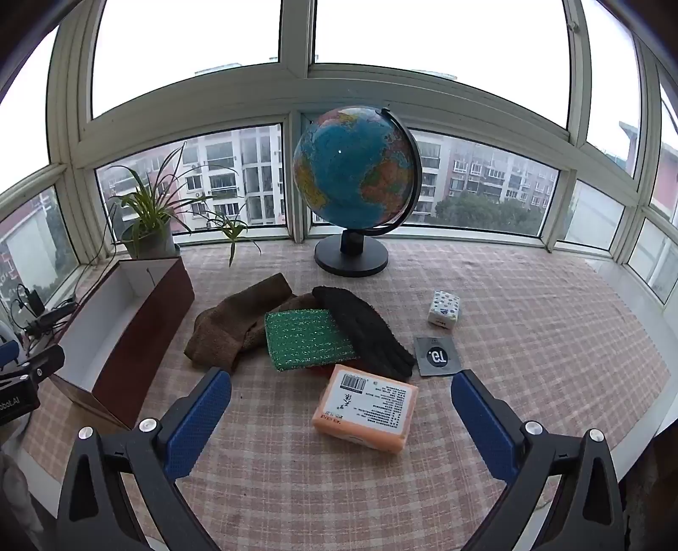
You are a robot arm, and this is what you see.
- where is the potted plant relative to the camera? answer as x, y, z in cm, using x right, y down, z forward.
= (-47.5, -16.3, 50.7)
- Roughly where is the black glove relative to the camera, in cm? Use x right, y down, z forward for the axes and give x, y, z.
= (3.5, 5.0, 36.1)
- in camera coordinates (x right, y down, z forward), what is the position of the dark sachet? use cm.
= (15.4, 9.8, 38.8)
- Could you estimate the x, y, z coordinates of the globe relative to the camera? I'd like them in cm, and the axes are x right, y down, z forward.
= (2.8, -19.0, 36.6)
- Camera-frame coordinates of the green glittery sponge (x right, y down, z forward), in cm?
= (-3.9, 5.7, 33.4)
